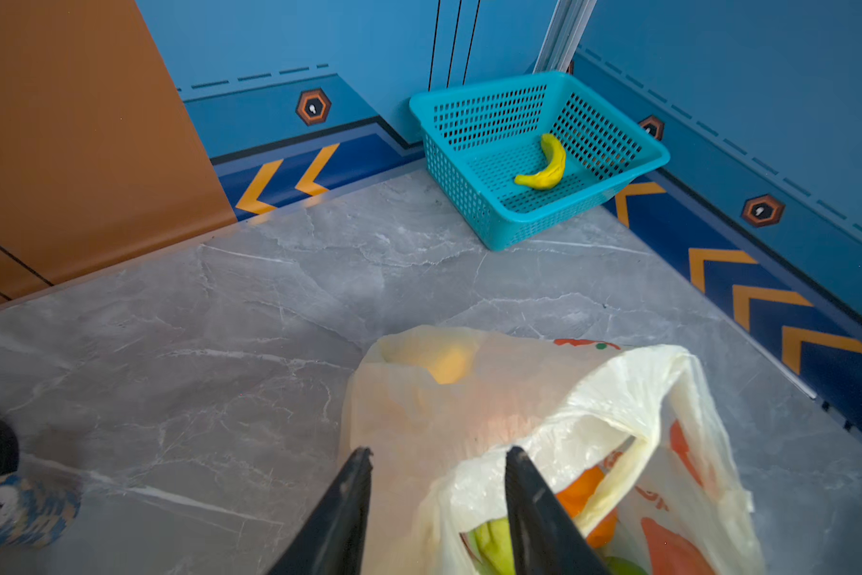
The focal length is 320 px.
- the plastic bag located at [585, 412] horizontal side vs hand: right
- required vertical fingertip shift to the green-yellow fruit located at [493, 534], wrist frame (centimetres): down: 18.5
- lateral gap from the gripper to the green-yellow fruit located at [493, 534] (centimetres): right: 4.4
